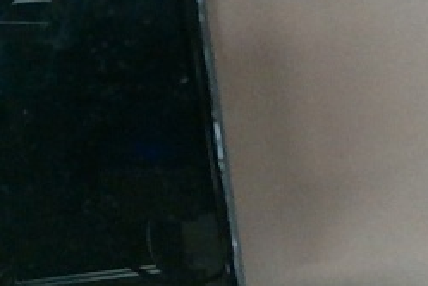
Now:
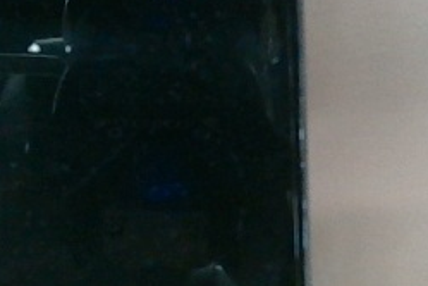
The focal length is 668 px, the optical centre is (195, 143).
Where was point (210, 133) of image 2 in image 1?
moved
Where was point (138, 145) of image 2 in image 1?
moved
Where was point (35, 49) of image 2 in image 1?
moved
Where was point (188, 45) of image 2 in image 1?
moved
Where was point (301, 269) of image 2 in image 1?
moved
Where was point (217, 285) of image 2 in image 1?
moved
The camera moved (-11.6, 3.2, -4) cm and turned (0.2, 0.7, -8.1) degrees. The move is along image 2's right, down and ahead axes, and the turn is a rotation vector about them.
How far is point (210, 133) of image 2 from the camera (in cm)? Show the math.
In image 1: it moved, so can't triangulate
Estimated depth ~ 11.4 cm
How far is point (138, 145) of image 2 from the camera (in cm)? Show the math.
In image 1: it moved, so can't triangulate
Estimated depth ~ 11.4 cm
